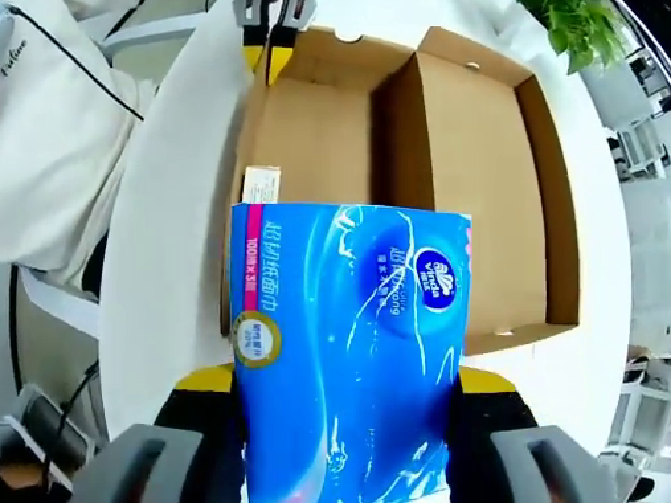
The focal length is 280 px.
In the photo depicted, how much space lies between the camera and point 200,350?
0.24 metres

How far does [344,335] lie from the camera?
79mm

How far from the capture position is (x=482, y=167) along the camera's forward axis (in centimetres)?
22.4

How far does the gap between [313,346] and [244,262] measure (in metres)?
0.03

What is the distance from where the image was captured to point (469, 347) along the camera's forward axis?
0.18 m

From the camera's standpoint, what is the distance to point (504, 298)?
0.699 ft

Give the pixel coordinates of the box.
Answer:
(473,185)

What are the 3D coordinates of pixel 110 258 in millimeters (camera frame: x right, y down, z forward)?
(-235, 10, 222)

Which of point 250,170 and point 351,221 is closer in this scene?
point 351,221

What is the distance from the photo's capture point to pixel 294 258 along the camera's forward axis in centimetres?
8.1

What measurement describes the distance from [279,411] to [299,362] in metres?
0.02

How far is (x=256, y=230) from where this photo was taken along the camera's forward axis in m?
0.08

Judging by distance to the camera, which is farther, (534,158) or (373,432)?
(534,158)

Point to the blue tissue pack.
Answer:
(347, 371)

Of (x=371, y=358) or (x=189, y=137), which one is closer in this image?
(x=371, y=358)

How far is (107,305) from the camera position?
0.704 feet

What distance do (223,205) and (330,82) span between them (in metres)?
0.20

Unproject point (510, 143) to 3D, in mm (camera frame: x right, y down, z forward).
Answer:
(186, -113, 238)

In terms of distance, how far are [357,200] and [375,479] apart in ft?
0.84
